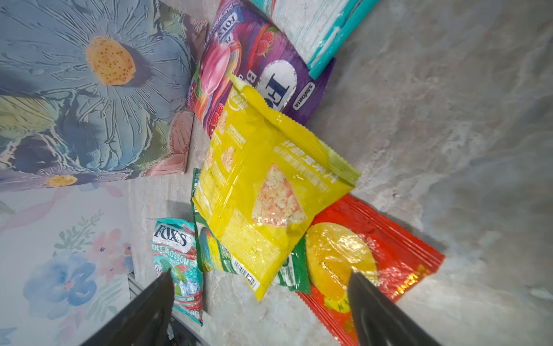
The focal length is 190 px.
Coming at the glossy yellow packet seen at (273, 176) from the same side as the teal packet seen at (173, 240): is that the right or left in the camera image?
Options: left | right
left
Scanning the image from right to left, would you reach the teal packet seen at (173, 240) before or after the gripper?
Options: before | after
after
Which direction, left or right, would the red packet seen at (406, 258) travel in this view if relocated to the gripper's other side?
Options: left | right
left
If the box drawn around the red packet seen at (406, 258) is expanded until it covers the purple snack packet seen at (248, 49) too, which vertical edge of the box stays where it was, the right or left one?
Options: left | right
right
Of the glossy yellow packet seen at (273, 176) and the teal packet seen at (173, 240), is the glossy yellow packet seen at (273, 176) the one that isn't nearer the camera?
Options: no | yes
no
